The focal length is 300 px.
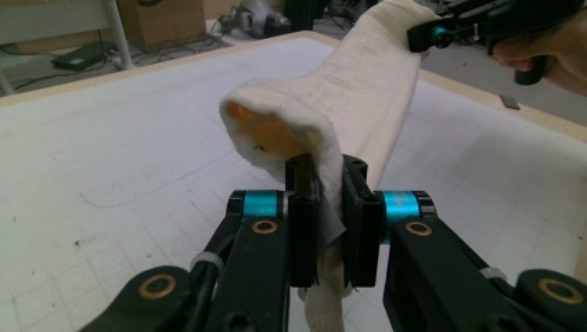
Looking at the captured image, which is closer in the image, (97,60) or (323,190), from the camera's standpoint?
(323,190)

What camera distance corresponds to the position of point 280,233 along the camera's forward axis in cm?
6.8

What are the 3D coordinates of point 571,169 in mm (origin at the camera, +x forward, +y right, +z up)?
(323, 303, -5)

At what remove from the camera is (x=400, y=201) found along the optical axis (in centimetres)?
8.1

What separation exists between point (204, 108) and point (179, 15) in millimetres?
2230

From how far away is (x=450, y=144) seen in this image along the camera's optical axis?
34.3 centimetres

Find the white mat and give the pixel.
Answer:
[125, 151]

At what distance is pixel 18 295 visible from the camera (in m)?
0.179

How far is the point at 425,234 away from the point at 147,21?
8.063 feet

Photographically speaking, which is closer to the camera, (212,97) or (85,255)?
(85,255)

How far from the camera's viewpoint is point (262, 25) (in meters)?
2.414

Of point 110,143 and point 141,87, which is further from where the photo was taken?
point 141,87

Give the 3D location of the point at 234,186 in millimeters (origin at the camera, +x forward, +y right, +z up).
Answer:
(264, -51, -19)

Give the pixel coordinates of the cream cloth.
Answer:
(360,89)

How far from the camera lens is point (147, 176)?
0.266m

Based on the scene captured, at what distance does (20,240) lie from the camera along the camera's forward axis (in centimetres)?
20.7

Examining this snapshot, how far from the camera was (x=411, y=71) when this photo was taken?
256 millimetres

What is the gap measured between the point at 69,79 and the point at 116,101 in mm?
1856
